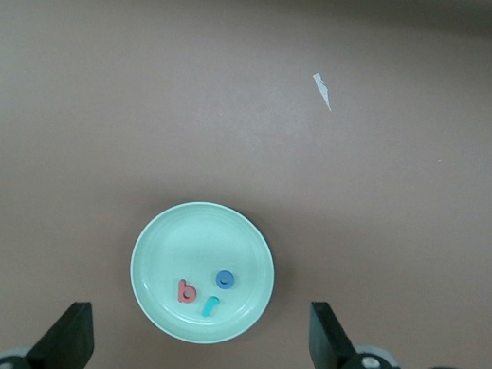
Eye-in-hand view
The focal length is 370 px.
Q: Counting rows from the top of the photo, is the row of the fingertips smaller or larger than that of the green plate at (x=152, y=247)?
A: larger
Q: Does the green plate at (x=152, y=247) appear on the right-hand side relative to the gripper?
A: no
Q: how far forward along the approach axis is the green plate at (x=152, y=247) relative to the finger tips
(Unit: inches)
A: 14.0 inches
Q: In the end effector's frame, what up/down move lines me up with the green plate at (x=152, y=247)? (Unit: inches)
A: down 3.1 inches
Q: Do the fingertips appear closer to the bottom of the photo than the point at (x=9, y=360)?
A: no
